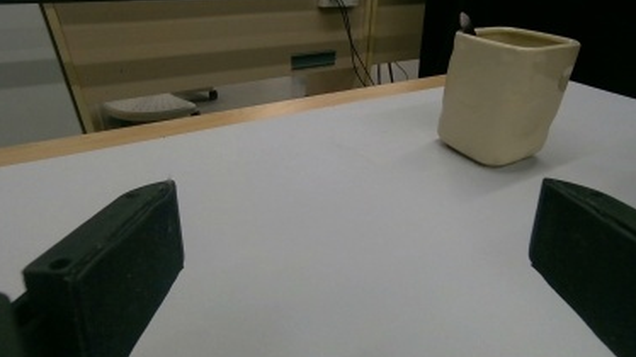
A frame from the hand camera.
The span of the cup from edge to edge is 3.9 in.
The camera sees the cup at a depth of 11.6 in.
